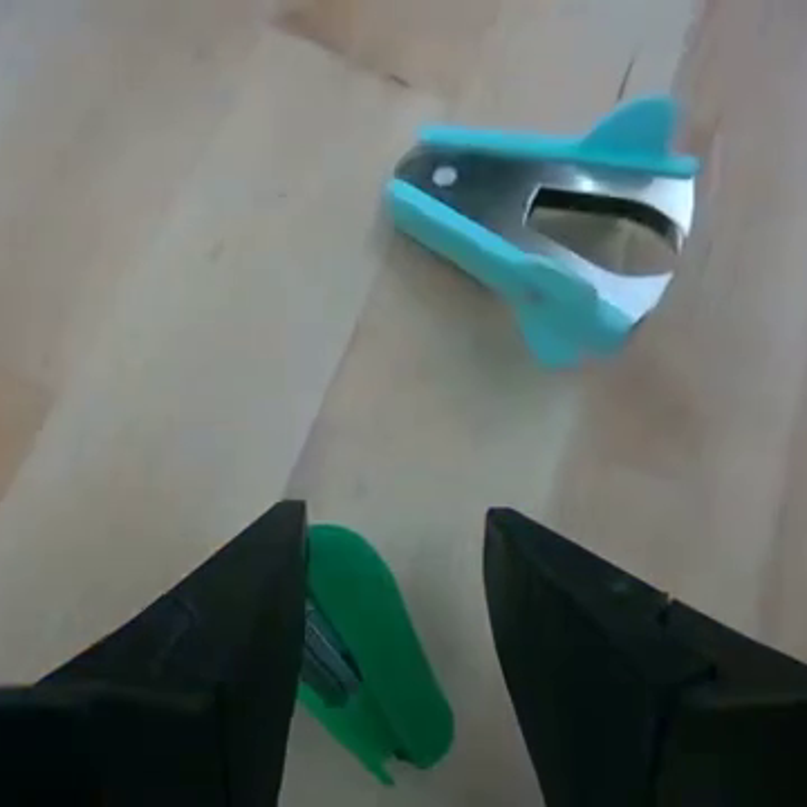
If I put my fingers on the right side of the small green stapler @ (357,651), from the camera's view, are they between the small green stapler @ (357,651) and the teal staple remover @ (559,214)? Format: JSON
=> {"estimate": "yes"}
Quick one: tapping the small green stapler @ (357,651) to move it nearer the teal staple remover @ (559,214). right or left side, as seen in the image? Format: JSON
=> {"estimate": "left"}
